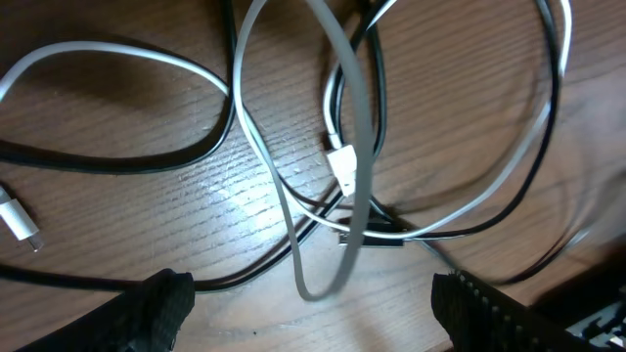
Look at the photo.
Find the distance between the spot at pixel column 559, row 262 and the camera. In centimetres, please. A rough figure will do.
29
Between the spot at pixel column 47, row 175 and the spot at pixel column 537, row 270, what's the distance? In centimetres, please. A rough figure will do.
36
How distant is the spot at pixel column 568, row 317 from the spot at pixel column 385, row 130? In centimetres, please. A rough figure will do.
28
